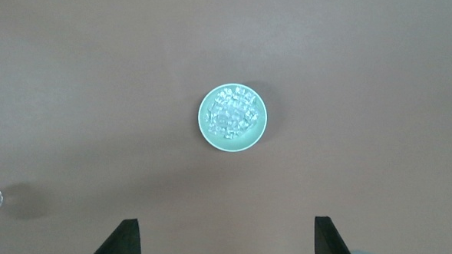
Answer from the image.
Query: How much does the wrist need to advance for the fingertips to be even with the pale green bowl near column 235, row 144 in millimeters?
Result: 440 mm.
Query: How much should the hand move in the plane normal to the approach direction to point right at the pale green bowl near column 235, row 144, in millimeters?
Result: Left 8 mm; down 52 mm.
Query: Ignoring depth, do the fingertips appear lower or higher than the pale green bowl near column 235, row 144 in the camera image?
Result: Lower.
